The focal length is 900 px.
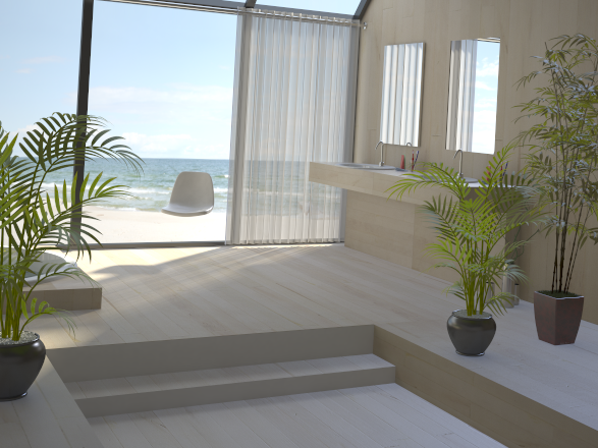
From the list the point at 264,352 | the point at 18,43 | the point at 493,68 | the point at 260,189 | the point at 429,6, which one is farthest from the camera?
the point at 18,43

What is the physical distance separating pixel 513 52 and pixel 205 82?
12.3m

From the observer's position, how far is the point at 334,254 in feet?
26.0

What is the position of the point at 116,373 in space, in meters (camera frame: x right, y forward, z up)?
(-0.91, 4.78, -0.74)

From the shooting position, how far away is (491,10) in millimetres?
6463

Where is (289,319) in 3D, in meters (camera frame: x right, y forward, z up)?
(-0.05, 5.43, -0.55)

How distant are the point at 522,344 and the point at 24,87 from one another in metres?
14.0

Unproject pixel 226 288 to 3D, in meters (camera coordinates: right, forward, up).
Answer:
(-0.48, 6.26, -0.43)

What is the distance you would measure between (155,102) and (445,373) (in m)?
14.0

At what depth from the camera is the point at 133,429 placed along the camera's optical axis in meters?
4.35

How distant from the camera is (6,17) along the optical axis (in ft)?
55.1

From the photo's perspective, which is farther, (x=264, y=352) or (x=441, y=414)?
(x=264, y=352)

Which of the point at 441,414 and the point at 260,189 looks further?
the point at 260,189

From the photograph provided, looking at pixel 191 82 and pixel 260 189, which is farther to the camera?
pixel 191 82

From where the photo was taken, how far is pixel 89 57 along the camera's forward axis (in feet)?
24.4

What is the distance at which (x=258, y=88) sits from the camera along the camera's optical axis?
26.2 ft

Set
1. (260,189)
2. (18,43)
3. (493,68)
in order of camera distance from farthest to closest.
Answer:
1. (18,43)
2. (260,189)
3. (493,68)

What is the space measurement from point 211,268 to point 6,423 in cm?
345

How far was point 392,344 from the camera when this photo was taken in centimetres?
517

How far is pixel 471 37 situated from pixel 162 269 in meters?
2.90

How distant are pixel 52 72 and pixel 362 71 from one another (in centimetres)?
1040

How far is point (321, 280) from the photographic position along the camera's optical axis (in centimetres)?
668

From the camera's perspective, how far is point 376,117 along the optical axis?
8.09 metres
